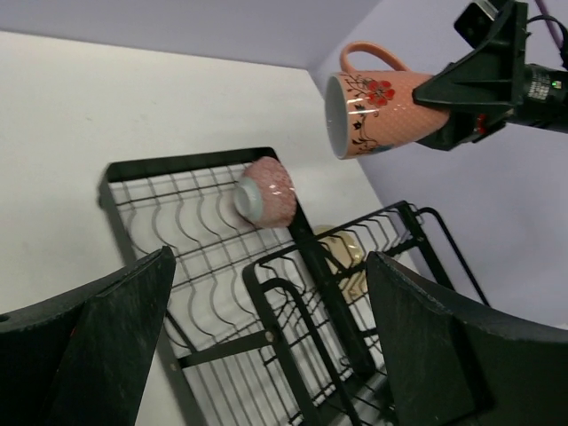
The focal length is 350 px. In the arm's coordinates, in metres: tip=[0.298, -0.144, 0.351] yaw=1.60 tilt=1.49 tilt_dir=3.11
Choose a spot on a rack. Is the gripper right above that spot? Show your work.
Rack: pixel (271, 343)
Spot straight below the gripper: (96, 367)
Error right in the image ≈ 0.074 m
Error up in the image ≈ -0.005 m (as if seen from straight overhead; perspective puts the point's pixel above the landing spot)
Image right, in the arm's axes = (cos(yaw), sin(yaw)) = (cos(1.60), sin(1.60)) = (-0.029, 1.000)
Image up, in the arm's axes = (-sin(yaw), cos(yaw)) = (-1.000, -0.029)
Move = error right × image right + error up × image up = 0.074 × (-0.029, 1.000) + (-0.005) × (-1.000, -0.029) = (0.003, 0.074) m
Target = tip + move = (0.298, -0.144) + (0.003, 0.074) = (0.301, -0.070) m
Length of the move = √(0.003² + 0.074²) = 0.074 m
Lined up (within 0.02 m)? 0.074 ≥ 0.02, so no
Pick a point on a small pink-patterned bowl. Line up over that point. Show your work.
Small pink-patterned bowl: pixel (264, 195)
Spot straight below the gripper: (96, 367)
Error right in the image ≈ 0.141 m
Error up in the image ≈ 0.238 m
Image right, in the arm's axes = (cos(yaw), sin(yaw)) = (cos(1.60), sin(1.60)) = (-0.029, 1.000)
Image up, in the arm's axes = (-sin(yaw), cos(yaw)) = (-1.000, -0.029)
Move = error right × image right + error up × image up = 0.141 × (-0.029, 1.000) + 0.238 × (-1.000, -0.029) = (-0.242, 0.134) m
Target = tip + move = (0.298, -0.144) + (-0.242, 0.134) = (0.056, -0.010) m
Length of the move = √((-0.242)² + 0.134²) = 0.277 m
Lined up already (within 0.02 m)? 0.277 ≥ 0.02, so no
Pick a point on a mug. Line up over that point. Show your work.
Mug: pixel (374, 115)
Spot straight below the gripper: (96, 367)
Error right in the image ≈ 0.105 m
Error up in the image ≈ 0.169 m
Image right, in the arm's axes = (cos(yaw), sin(yaw)) = (cos(1.60), sin(1.60)) = (-0.029, 1.000)
Image up, in the arm's axes = (-sin(yaw), cos(yaw)) = (-1.000, -0.029)
Move = error right × image right + error up × image up = 0.105 × (-0.029, 1.000) + 0.169 × (-1.000, -0.029) = (-0.172, 0.100) m
Target = tip + move = (0.298, -0.144) + (-0.172, 0.100) = (0.126, -0.044) m
Length of the move = √((-0.172)² + 0.100²) = 0.199 m
Lined up already (within 0.02 m)? 0.199 ≥ 0.02, so no
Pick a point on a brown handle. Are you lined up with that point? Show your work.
Brown handle: pixel (377, 51)
Spot straight below the gripper: (96, 367)
Error right in the image ≈ 0.114 m
Error up in the image ≈ 0.260 m
Image right, in the arm's axes = (cos(yaw), sin(yaw)) = (cos(1.60), sin(1.60)) = (-0.029, 1.000)
Image up, in the arm's axes = (-sin(yaw), cos(yaw)) = (-1.000, -0.029)
Move = error right × image right + error up × image up = 0.114 × (-0.029, 1.000) + 0.260 × (-1.000, -0.029) = (-0.263, 0.106) m
Target = tip + move = (0.298, -0.144) + (-0.263, 0.106) = (0.035, -0.038) m
Length of the move = √((-0.263)² + 0.106²) = 0.284 m
Lined up (within 0.02 m)? 0.284 ≥ 0.02, so no
